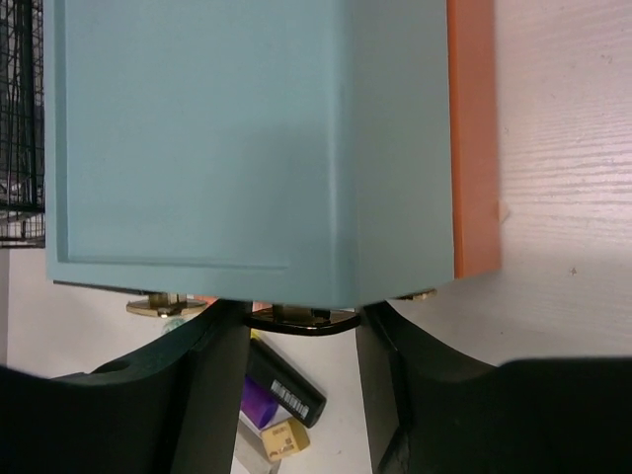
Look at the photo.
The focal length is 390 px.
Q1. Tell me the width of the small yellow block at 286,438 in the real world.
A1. Just about 22 millimetres.

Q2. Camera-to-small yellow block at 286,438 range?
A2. Roughly 270 millimetres from the viewpoint.

